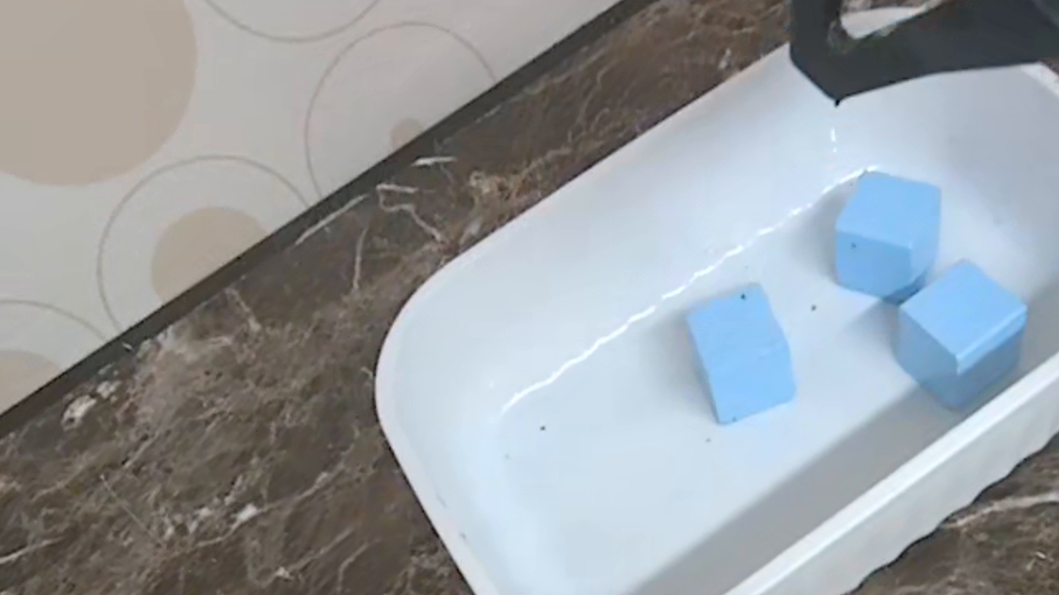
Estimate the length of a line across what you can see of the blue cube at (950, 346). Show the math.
Actual size ~ 4.0 cm
Edge pixels: (917, 379), (1007, 290)
Apparent size = sqrt((1007 - 917)**2 + (379 - 290)**2) = 127 px
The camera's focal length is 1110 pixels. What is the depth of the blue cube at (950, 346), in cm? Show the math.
Distance from the camera = focal length * actual size / apparent size = 1110 * 4.0 / 127 = 35.0 cm
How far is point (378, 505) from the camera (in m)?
0.420
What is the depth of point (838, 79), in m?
0.243
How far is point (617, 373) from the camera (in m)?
0.422
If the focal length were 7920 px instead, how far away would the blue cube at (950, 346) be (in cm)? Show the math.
Distance from the camera = focal length * actual size / apparent size = 7920 * 4.0 / 127 = 249.4 cm
